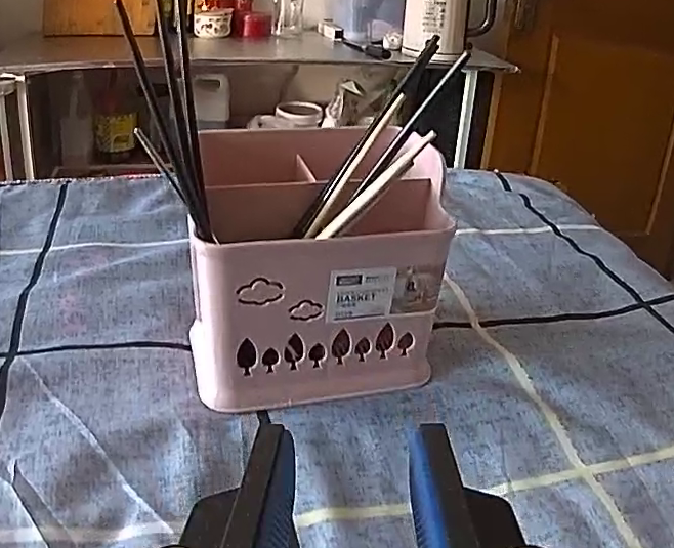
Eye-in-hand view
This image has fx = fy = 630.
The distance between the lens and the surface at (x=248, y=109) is 171 centimeters.
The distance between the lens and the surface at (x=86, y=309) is 43 centimeters.
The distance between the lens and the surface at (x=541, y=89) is 155 centimeters.
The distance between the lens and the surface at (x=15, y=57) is 121 centimeters.
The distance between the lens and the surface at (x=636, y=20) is 150 centimeters.
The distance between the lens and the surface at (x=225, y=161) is 38 centimeters.
